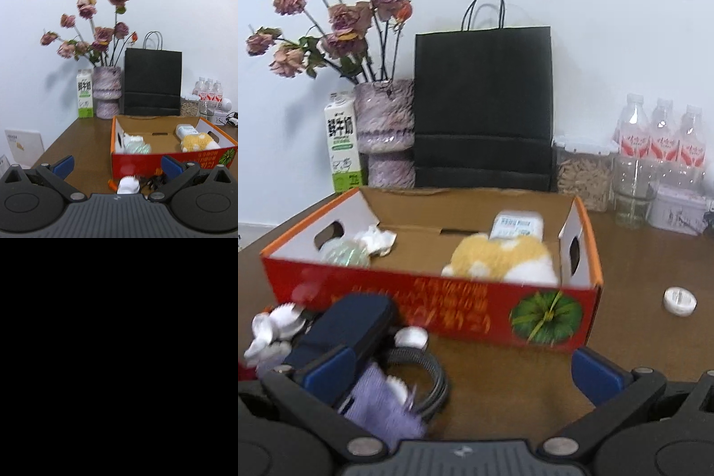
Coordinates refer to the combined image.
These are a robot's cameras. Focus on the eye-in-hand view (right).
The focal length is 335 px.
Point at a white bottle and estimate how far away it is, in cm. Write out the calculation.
Pixel: (518, 224)
Edges: (492, 224), (543, 226)
Span in pixels = √((543 - 492)² + (226 - 224)²) = 51 px
Actual span ≈ 6.4 cm
Depth = focal length · actual span / span in pixels = 335 · 6.4 / 51 = 42.0 cm
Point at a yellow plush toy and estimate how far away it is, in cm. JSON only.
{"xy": [504, 258], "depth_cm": 32.2}
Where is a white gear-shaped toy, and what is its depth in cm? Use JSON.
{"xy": [278, 327], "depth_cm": 29.0}
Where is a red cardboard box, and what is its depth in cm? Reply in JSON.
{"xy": [419, 301], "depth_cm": 27.7}
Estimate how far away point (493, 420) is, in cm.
22.1
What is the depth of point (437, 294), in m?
0.268
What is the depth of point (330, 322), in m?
0.244
